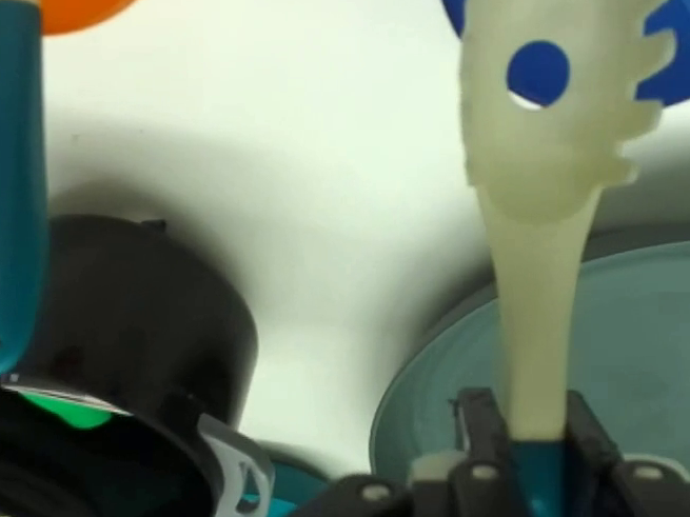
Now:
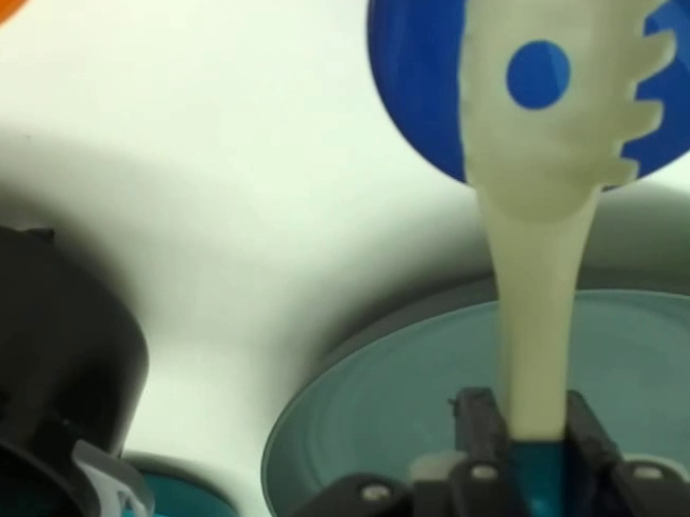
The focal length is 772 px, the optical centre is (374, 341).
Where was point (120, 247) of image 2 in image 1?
[228, 234]
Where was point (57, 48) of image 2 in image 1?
[167, 43]
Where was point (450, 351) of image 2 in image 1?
hidden
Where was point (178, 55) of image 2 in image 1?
[279, 38]
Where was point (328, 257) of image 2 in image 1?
[427, 231]
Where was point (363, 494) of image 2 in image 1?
on the gripper
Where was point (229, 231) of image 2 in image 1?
[330, 210]
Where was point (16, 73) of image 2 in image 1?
[130, 70]
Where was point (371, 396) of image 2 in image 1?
[474, 371]
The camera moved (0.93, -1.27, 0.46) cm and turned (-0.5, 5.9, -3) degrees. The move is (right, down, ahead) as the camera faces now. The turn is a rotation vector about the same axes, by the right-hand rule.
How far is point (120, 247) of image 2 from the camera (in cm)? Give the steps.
In image 1: (228, 234)
Lens distortion: small
Corrected for the turn = (228, 234) rotated by (0.5, -5.9, 3) degrees = (150, 215)
Disparity in y = 215 − 247 = -32 px
Pixels from centre = 215 − 341 = -126 px
Depth = (focal length × move down − pixels from centre × move ahead) / disparity = (772 × (-1.27) − (-126) × 0.46) / (-32) = (-980.44 − (-57.96)) / (-32) = -922.48 / (-32) = 28.8 cm
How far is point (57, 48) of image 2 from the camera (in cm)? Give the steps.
In image 1: (167, 43)
Lens distortion: small
Corrected for the turn = (167, 43) rotated by (0.5, -5.9, 3) degrees = (95, 12)
Disparity in x = 95 − 57 = 38 px
Pixels from centre = 95 − 374 = -279 px
Depth = (focal length × move right − pixels from centre × move ahead) / disparity = (772 × 0.93 − (-279) × 0.46) / 38 = (717.96 − (-128.34)) / 38 = 846.3 / 38 = 22.3 cm
